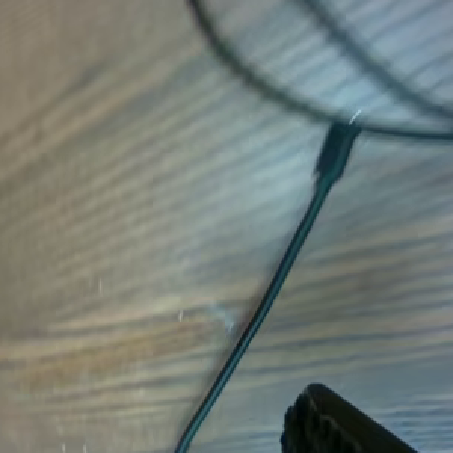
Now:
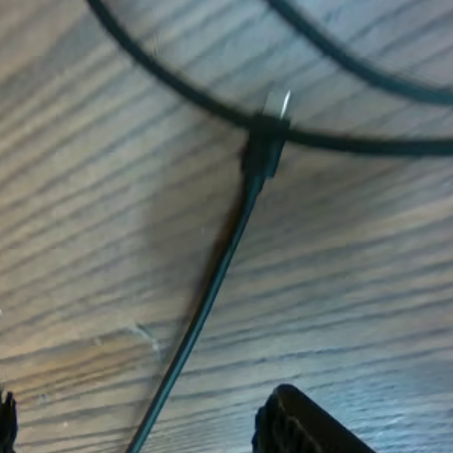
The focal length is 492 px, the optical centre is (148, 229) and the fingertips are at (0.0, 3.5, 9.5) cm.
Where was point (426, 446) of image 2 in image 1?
out of view
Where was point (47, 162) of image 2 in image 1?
[156, 163]
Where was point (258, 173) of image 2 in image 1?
[328, 169]
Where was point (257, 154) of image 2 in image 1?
[329, 154]
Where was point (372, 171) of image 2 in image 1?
[425, 179]
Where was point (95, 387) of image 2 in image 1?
[173, 357]
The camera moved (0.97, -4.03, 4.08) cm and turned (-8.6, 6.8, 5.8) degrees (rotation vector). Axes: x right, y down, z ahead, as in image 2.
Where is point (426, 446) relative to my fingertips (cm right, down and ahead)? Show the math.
In image 1: out of view, so can't triangulate
Estimated depth ≈ 17.5 cm
Right of the camera = (x - centre x) * depth / focal length = (426 - 148) * 17.5 / 492 = 9.9 cm
Down from the camera = (y - centre y) * depth / focal length = (446 - 229) * 17.5 / 492 = 7.7 cm
From the fingertips = (right, down, depth) - fingertips = (9.9, 7.7, 17.5) - (0.0, 3.5, 9.5) = (9.9, 4.2, 8.0) cm
If I closed now, would that point be between the fingertips? no
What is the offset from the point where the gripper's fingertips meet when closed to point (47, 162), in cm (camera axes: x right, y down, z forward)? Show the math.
In image 1: (156, 163)
Lens distortion: small
With the camera's turn undone = (156, 163) rotated by (8.6, -6.8, -5.8) degrees = (86, 88)
Parallax in y = 88 - 162 = -74 px
Pixels from centre = 88 - 229 = -141 px
Depth = (focal length * move down - pixels from centre * move ahead) / parallax = (492 * (-4.03) - (-141) * 4.08) / (-74) = (-1982.76 - (-575.28)) / (-74) = -1407.48 / (-74) = 19.0 cm
Right of the camera = (x - centre x) * depth / focal length = (47 - 148) * 19.0 / 492 = -3.9 cm
Down from the camera = (y - centre y) * depth / focal length = (162 - 229) * 19.0 / 492 = -2.6 cm
From the fingertips = (right, down, depth) - fingertips = (-3.9, -2.6, 19.0) - (0.0, 3.5, 9.5) = (-3.9, -6.1, 9.5) cm
If I closed now, would that point be between the fingertips? no
